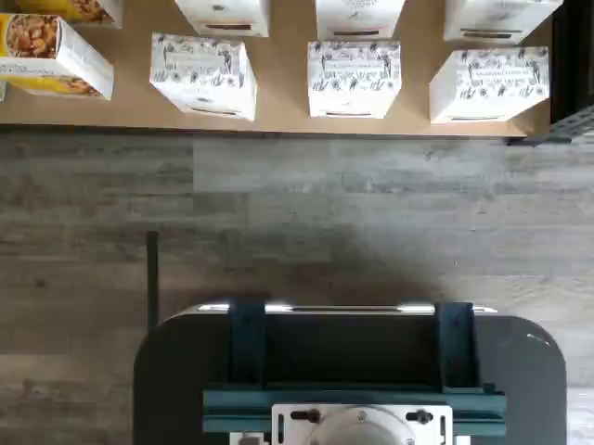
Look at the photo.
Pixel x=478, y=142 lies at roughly 38 in from the camera.
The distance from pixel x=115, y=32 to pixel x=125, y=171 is 9 in.
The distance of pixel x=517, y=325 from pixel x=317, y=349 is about 9 in.
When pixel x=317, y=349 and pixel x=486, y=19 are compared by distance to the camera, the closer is pixel x=317, y=349.
